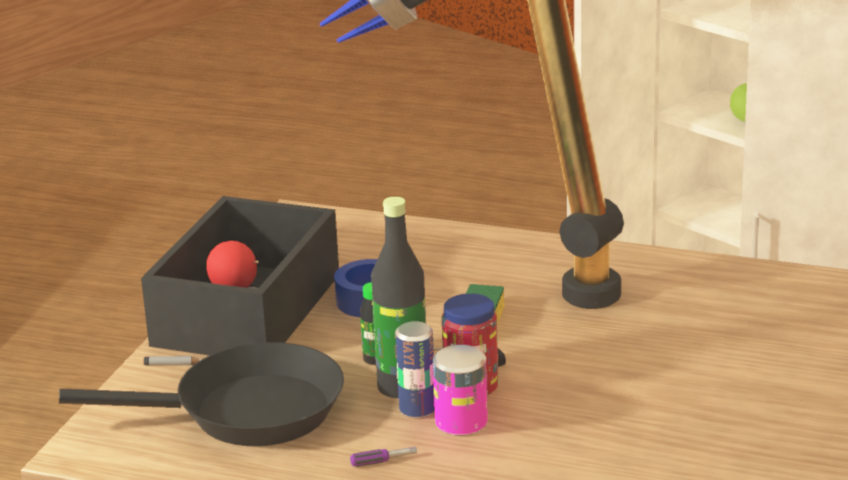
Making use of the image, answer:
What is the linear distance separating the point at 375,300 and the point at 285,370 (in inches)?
8.22

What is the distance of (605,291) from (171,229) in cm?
225.9

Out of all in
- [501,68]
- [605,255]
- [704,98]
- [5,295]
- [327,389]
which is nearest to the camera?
[327,389]

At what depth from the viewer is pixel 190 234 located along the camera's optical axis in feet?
9.815

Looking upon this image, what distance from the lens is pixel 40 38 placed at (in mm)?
5990

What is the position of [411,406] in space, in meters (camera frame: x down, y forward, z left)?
(0.237, 2.692, 0.018)

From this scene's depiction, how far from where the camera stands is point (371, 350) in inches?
111.50

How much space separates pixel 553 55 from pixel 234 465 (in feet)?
2.557

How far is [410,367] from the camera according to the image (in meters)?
2.662

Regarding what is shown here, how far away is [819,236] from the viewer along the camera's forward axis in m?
3.558

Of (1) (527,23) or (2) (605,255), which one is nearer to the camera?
(2) (605,255)

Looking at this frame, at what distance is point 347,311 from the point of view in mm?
2984

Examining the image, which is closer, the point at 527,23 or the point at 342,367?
the point at 342,367

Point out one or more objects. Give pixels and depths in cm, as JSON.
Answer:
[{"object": "bottle", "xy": [394, 294], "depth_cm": 267.6}, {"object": "can", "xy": [415, 369], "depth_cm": 266.3}]

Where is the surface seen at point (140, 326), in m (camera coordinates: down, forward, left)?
(0.208, 4.536, 0.681)

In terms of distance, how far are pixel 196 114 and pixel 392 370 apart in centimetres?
309.0

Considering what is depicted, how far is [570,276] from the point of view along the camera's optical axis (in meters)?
3.000

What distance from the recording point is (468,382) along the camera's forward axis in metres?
2.616
